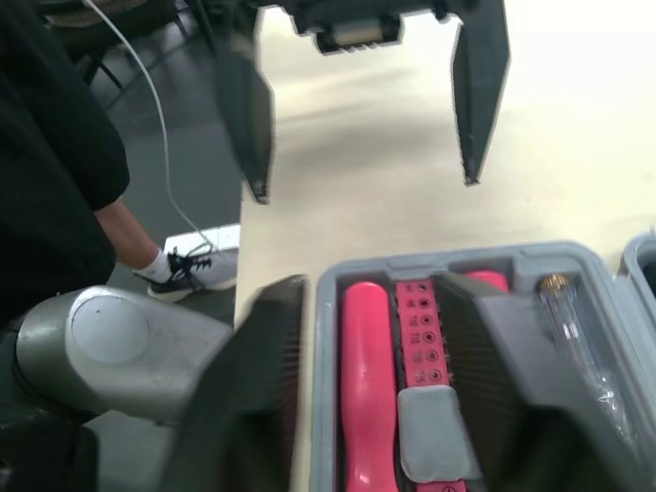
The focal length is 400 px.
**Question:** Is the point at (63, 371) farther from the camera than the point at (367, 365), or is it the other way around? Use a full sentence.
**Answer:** Of the point at (63, 371) and the point at (367, 365), the camera is farther from the point at (63, 371).

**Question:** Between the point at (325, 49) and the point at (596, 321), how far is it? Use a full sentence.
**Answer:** The real-world distance between the point at (596, 321) and the point at (325, 49) is approximately 0.159 meters.

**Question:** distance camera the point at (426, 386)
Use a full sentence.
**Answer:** The picture puts the point at (426, 386) at a depth of 0.154 meters.

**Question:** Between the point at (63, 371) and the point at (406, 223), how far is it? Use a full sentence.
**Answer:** The 3D distance between the point at (406, 223) and the point at (63, 371) comes to 0.249 meters.

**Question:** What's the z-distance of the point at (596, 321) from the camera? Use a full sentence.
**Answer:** The z-distance from the camera to the point at (596, 321) is 0.160 meters.

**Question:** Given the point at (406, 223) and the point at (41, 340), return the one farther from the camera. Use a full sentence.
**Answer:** Between the point at (406, 223) and the point at (41, 340), the greater distance from the camera belongs to the point at (41, 340).

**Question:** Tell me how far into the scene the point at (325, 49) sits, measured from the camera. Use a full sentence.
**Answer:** The estimated depth of the point at (325, 49) from the camera is 0.167 meters.

